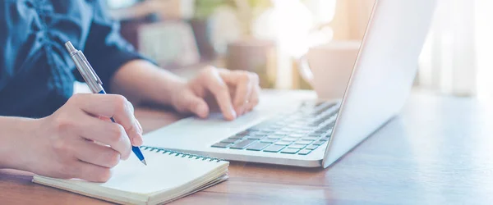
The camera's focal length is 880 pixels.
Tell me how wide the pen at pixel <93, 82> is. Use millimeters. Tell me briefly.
I'd put it at 12 millimetres.
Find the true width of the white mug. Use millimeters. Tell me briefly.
My estimate is 83 millimetres.
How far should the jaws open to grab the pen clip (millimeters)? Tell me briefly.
About 5 millimetres across.
